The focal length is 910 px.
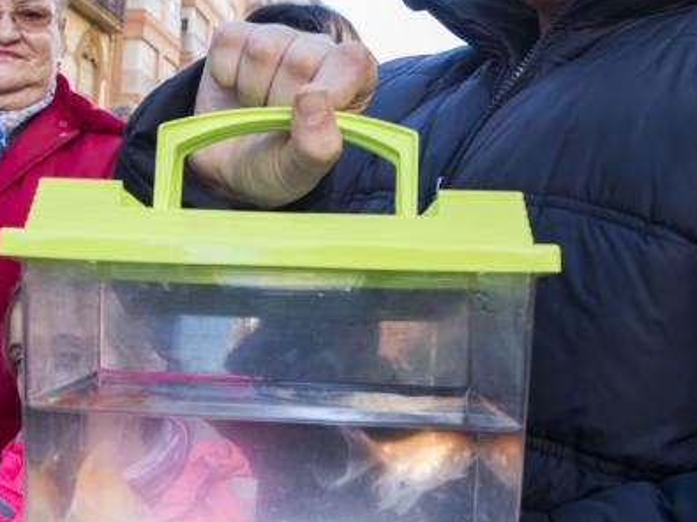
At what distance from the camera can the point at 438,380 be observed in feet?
2.63

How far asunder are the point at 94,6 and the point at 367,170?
2337cm

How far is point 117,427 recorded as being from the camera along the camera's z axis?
0.78 meters

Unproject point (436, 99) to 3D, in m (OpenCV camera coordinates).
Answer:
(0.13, -0.24, 1.36)

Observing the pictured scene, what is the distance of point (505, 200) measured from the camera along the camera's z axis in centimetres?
74

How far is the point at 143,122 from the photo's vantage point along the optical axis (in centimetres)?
122

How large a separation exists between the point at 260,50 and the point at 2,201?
4.69 feet

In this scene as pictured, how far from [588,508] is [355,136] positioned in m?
0.38

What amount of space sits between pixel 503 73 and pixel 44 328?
0.75m

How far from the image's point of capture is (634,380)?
34.3 inches

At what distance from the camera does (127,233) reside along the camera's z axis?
0.68 metres

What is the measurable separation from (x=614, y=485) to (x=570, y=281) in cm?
20

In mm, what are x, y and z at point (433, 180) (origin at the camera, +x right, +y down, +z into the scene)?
(108, -104, 1165)

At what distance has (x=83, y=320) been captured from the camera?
76 cm

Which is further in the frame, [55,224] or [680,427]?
[680,427]

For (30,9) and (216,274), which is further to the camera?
(30,9)

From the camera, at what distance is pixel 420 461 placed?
2.55 ft

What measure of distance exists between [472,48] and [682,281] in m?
0.62

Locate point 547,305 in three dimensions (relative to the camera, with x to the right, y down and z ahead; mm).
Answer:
(201, 44, 925)

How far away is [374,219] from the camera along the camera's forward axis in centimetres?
70

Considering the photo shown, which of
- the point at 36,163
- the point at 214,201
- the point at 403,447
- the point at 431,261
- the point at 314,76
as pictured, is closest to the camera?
the point at 431,261

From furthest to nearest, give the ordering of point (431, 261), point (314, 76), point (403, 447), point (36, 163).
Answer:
1. point (36, 163)
2. point (314, 76)
3. point (403, 447)
4. point (431, 261)

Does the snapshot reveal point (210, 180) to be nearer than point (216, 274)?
No
